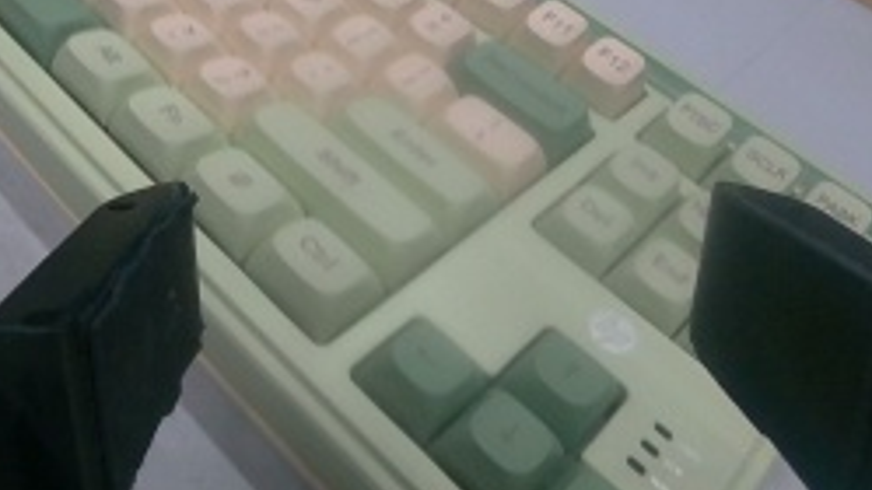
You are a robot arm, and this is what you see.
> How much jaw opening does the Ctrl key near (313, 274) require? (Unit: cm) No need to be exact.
2
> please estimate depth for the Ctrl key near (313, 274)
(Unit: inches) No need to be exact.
6
